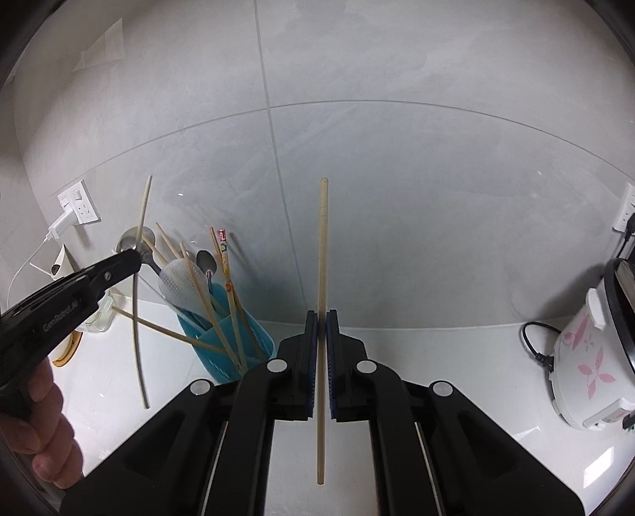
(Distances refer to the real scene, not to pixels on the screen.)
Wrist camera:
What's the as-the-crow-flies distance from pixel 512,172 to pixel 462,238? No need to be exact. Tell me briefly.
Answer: Somewhere around 10 centimetres.
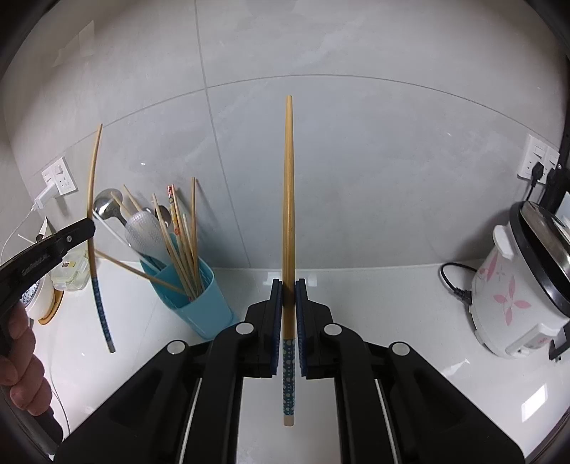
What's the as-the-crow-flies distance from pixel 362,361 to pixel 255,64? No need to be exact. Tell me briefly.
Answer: Somewhere around 27 centimetres.
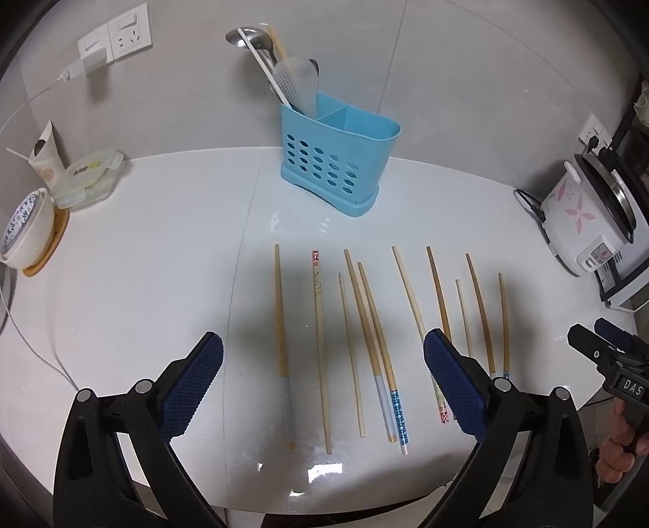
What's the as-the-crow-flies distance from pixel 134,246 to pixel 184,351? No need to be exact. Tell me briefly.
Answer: Somewhere around 19 centimetres.
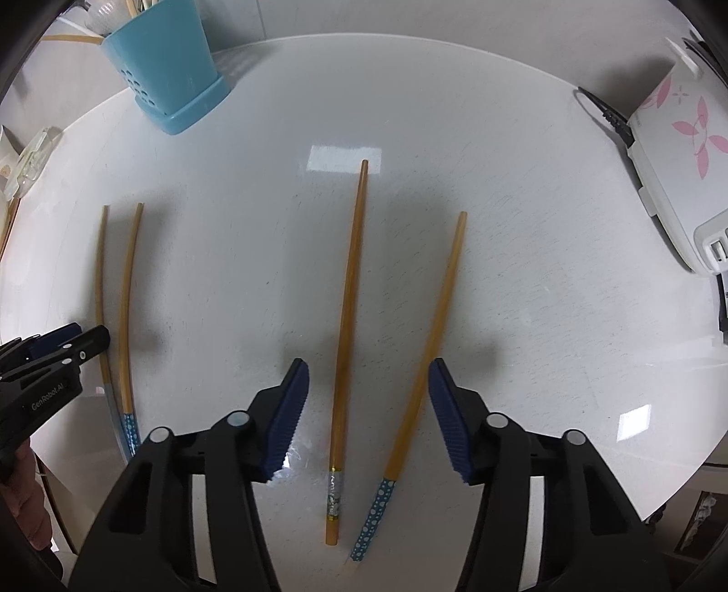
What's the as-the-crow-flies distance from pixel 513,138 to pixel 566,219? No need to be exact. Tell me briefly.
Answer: Somewhere around 8 centimetres.
